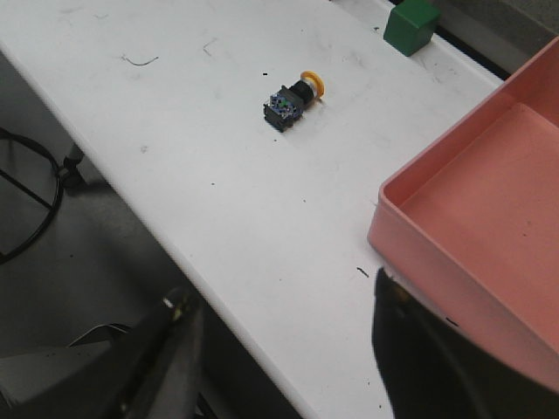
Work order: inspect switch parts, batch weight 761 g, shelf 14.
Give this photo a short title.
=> White tabletop with pink bin
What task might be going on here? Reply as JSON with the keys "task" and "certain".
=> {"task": "possibly picking up a small part and placing it in a bin", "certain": false}
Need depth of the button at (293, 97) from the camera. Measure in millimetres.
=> roughly 520 mm
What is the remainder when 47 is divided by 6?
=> The remainder is 5
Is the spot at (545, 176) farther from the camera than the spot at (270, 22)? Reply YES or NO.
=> NO
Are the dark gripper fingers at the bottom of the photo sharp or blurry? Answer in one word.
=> Blurry
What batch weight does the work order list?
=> 761 g
